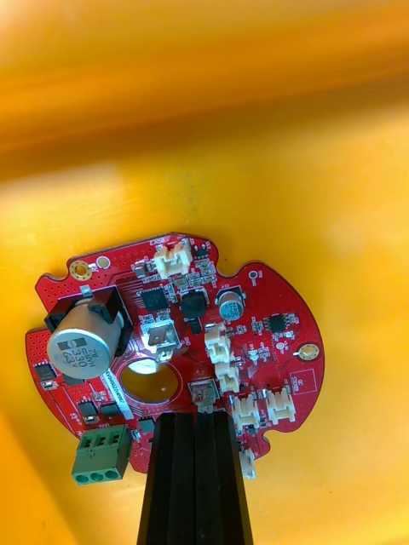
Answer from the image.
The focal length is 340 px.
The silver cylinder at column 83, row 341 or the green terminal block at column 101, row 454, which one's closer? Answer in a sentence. Of the green terminal block at column 101, row 454 and the silver cylinder at column 83, row 341, the shallower in depth is the silver cylinder.
